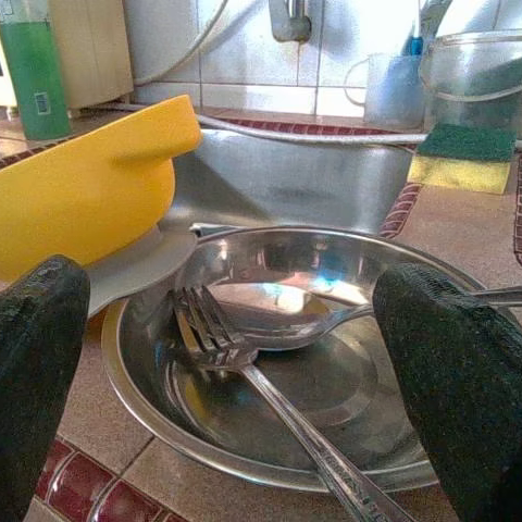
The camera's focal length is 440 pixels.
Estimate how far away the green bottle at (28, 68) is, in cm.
51.2
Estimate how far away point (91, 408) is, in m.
0.167
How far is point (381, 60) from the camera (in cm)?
48.2
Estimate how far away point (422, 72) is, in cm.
44.8
